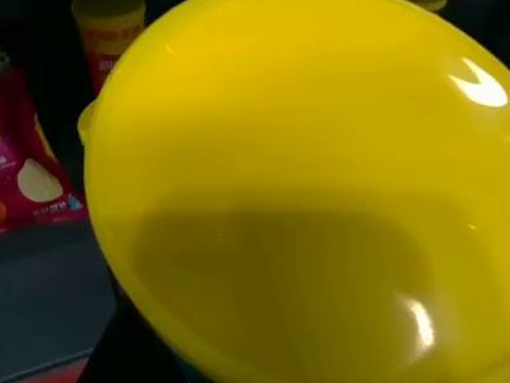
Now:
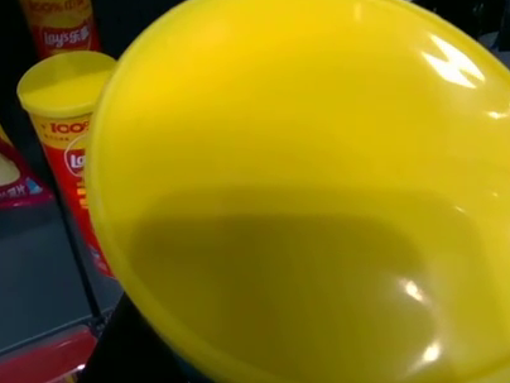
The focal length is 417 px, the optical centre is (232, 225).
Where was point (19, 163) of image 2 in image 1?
[63, 180]
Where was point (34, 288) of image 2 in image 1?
[70, 307]
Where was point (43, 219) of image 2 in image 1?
[82, 237]
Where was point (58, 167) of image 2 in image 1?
hidden
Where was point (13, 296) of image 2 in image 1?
[49, 313]
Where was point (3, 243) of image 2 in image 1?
[42, 258]
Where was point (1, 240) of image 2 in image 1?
[41, 256]
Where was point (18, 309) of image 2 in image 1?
[53, 326]
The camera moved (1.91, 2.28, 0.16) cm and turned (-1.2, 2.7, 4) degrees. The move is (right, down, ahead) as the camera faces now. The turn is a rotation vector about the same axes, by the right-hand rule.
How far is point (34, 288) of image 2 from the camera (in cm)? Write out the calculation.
In image 1: (70, 307)
Lens distortion: small
With the camera's turn undone = (70, 307) rotated by (1.2, -2.7, -4) degrees = (54, 311)
Parallax in y = 311 - 288 = 23 px
Pixels from centre = 311 - 225 = 86 px
Depth = (focal length · move down - pixels from centre · move ahead) / parallax = (417 · 2.28 - 86 · 0.16) / 23 = (950.76 - 13.76) / 23 = 937 / 23 = 40.7 cm
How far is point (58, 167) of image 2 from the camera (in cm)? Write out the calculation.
In image 1: hidden, so can't triangulate
Depth ≈ 30.0 cm
